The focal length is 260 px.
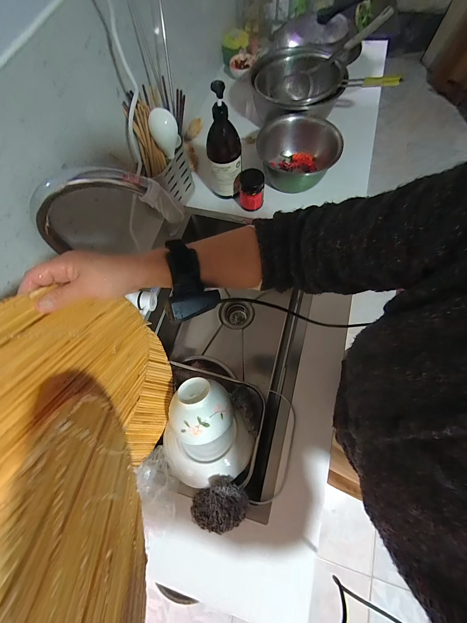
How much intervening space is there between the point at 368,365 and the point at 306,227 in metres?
0.17

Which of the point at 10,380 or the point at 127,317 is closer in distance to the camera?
the point at 10,380

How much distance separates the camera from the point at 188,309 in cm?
32.2

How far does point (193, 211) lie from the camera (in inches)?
29.10

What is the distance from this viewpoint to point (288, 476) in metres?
0.50

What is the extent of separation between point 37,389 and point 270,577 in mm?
513

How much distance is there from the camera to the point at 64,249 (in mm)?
377

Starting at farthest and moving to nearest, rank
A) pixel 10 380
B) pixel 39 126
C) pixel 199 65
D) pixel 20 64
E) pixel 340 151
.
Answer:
1. pixel 199 65
2. pixel 340 151
3. pixel 39 126
4. pixel 20 64
5. pixel 10 380

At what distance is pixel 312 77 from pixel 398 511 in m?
1.02

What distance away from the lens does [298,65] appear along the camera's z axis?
788mm

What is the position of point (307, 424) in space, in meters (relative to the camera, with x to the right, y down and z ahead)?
(0.152, 0.235, 0.526)

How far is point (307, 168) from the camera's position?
30.24 inches

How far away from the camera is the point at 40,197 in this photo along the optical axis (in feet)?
1.06

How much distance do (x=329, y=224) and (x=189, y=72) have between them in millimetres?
988

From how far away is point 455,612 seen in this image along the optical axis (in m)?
0.18

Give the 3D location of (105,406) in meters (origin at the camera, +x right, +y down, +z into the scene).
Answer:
(-0.173, 0.129, 0.343)

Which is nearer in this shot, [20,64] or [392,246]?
[392,246]

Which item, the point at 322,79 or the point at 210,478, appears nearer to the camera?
the point at 210,478

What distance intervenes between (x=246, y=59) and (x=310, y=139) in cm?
48.5

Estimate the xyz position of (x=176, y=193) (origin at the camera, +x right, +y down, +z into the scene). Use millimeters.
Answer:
(-157, -322, 703)

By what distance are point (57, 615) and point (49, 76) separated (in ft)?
2.02

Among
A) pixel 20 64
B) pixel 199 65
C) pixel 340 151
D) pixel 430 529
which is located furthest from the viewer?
pixel 199 65

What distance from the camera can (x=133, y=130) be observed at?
1.908 feet
